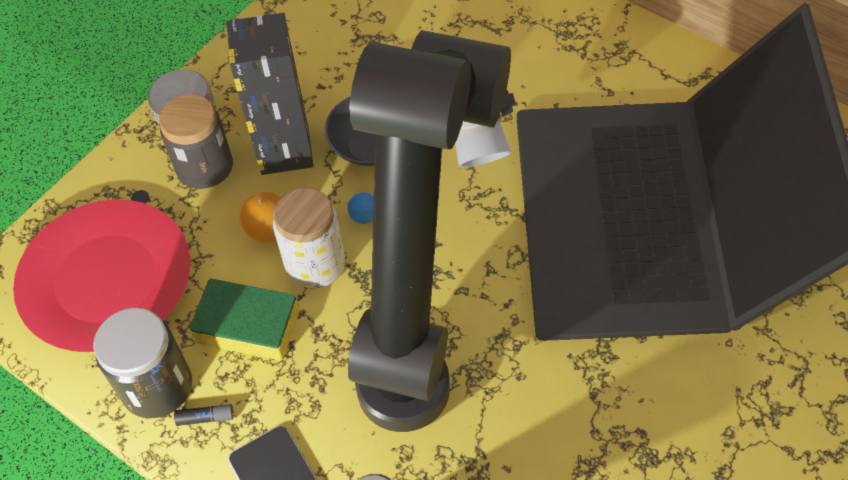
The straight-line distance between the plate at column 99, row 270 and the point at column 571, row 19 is seventy-three centimetres.
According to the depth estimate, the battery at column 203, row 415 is one hundred twenty-eight centimetres from the camera.
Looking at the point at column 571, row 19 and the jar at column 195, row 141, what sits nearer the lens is the jar at column 195, row 141.
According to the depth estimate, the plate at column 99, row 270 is one hundred forty centimetres from the camera.
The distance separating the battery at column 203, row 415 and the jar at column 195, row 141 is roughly thirty-four centimetres.
